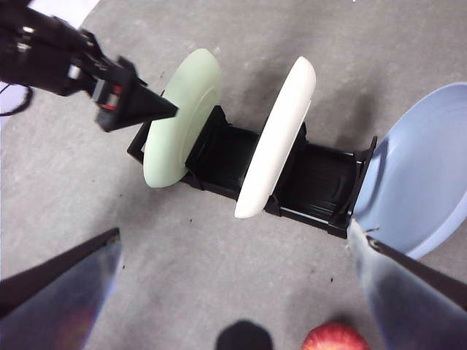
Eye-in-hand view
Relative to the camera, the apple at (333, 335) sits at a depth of 5.4 cm.
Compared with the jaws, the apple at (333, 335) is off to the right.
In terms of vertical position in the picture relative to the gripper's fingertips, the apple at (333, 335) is further down.
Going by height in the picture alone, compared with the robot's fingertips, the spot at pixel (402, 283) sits lower.
